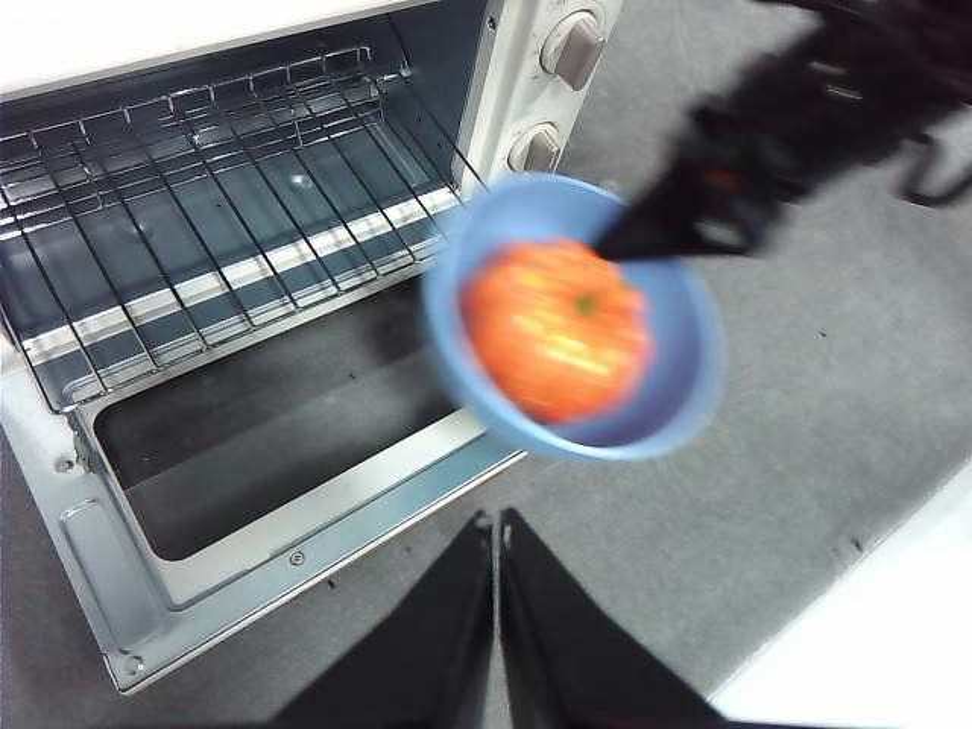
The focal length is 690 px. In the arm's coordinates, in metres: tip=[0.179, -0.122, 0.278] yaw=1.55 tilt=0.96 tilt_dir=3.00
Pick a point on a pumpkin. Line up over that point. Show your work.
Pumpkin: pixel (561, 333)
Spot straight below the gripper: (409, 719)
Offset right in the image ≈ 0.045 m
Offset up in the image ≈ 0.130 m
Image right, in the arm's axes = (cos(yaw), sin(yaw)) = (cos(1.55), sin(1.55)) = (0.021, 1.000)
Image up, in the arm's axes = (-sin(yaw), cos(yaw)) = (-1.000, 0.021)
Move = offset right × image right + offset up × image up = 0.045 × (0.021, 1.000) + 0.130 × (-1.000, 0.021) = (-0.129, 0.048) m
Target = tip + move = (0.179, -0.122) + (-0.129, 0.048) = (0.050, -0.074) m
Length of the move = √((-0.129)² + 0.048²) = 0.138 m
Lined up already (within 0.02 m)? 0.138 ≥ 0.02, so no
